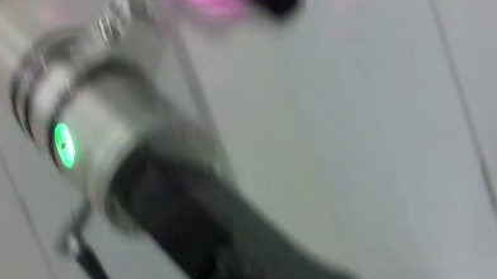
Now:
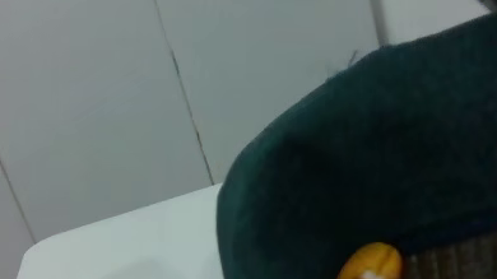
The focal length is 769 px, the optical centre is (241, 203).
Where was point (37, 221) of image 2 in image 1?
out of view
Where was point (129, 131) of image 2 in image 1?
out of view
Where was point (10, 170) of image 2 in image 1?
out of view
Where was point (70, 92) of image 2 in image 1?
out of view
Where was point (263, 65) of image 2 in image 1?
out of view
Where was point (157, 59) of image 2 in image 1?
out of view
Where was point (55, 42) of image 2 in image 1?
out of view
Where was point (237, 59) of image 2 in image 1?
out of view
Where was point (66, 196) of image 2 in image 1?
out of view
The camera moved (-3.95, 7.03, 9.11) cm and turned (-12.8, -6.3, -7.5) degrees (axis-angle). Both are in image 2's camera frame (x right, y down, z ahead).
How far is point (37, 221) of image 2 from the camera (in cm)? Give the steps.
Match in image 1: out of view, so can't triangulate
Estimated depth ≈ 141.1 cm
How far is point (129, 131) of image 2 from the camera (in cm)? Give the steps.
Match in image 1: out of view, so can't triangulate
Estimated depth ≈ 135.4 cm
